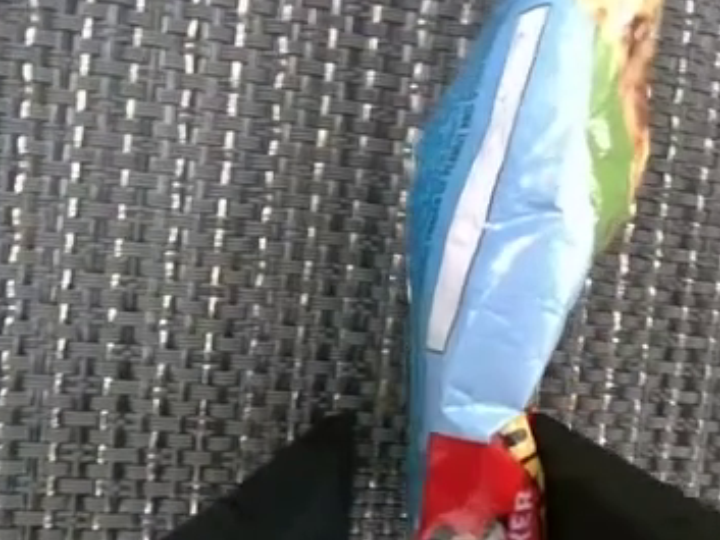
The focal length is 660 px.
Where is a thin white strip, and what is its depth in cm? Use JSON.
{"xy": [484, 174], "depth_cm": 7.6}
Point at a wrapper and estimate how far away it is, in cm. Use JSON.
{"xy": [533, 145], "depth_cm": 7.6}
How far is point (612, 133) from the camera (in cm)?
7.9
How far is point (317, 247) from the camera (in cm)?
10.6
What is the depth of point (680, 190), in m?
0.120
